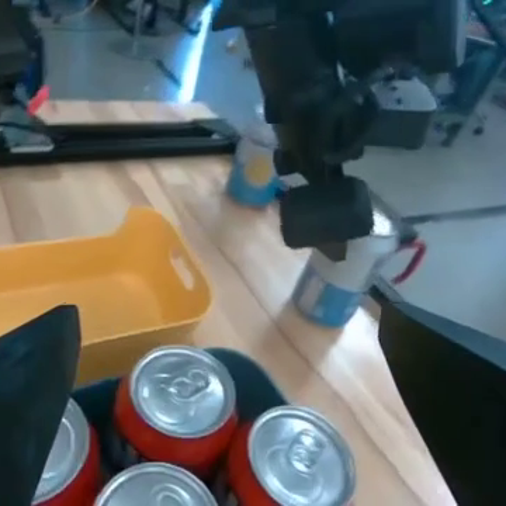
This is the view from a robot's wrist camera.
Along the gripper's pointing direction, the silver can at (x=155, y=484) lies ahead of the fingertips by five centimetres.
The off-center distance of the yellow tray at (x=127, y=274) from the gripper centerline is eight centimetres left.
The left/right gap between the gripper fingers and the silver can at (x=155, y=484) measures three centimetres left.
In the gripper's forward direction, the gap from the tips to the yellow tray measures thirty-one centimetres.
